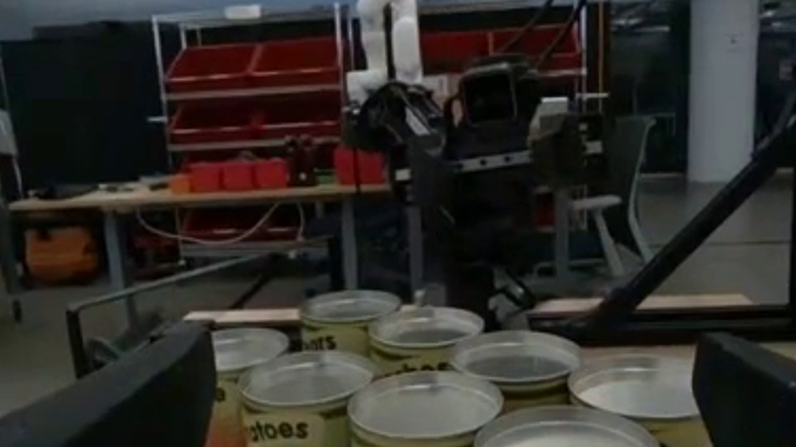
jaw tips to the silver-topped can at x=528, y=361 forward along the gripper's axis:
19.8 cm
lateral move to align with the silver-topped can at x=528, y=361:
4.7 cm to the right
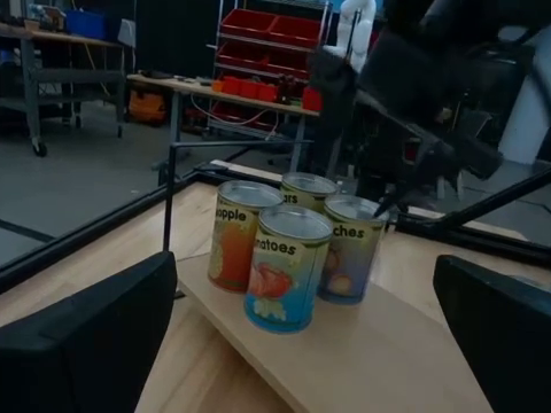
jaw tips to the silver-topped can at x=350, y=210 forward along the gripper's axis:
25.5 cm
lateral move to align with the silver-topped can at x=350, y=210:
6.0 cm to the right
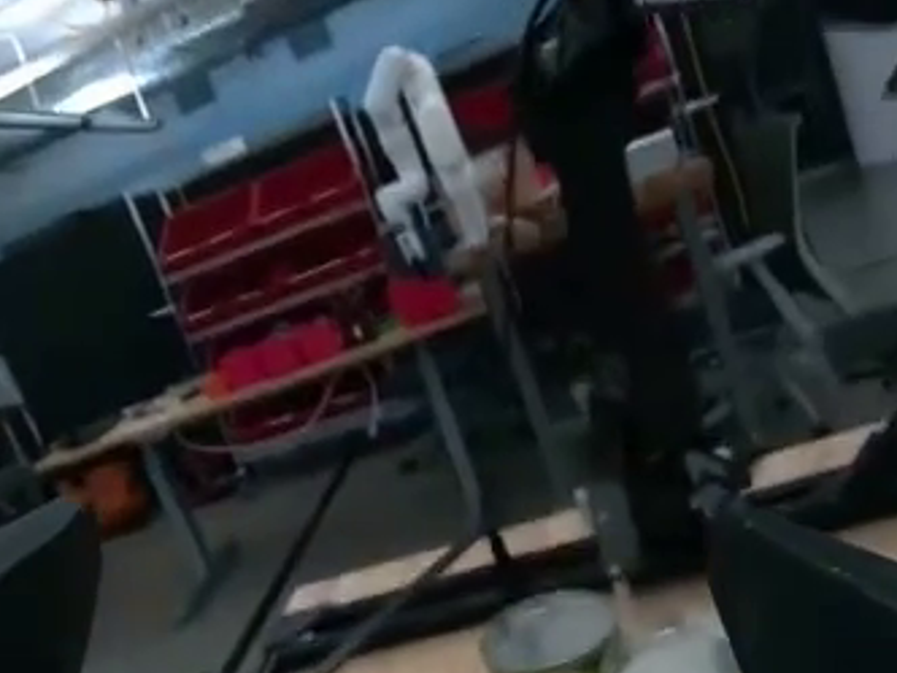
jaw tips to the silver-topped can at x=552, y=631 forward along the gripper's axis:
25.5 cm
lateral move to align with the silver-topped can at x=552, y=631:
8.7 cm to the right
